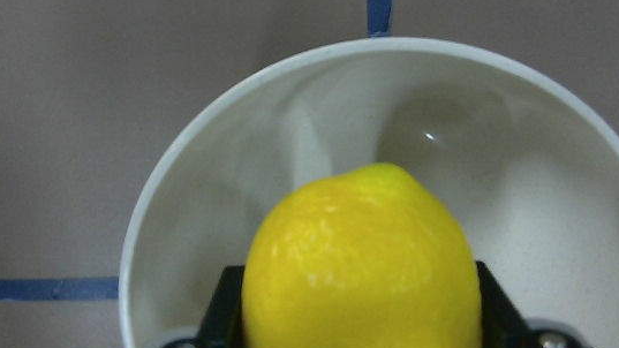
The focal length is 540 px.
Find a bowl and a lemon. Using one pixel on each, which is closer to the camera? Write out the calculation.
Bowl: at (295, 119), depth ≈ 20.7 cm
Lemon: at (362, 281), depth ≈ 13.5 cm
Depths: 13.5 < 20.7
Closer to the camera: lemon
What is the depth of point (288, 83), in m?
0.203
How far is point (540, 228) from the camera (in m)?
0.209
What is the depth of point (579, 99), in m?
0.206
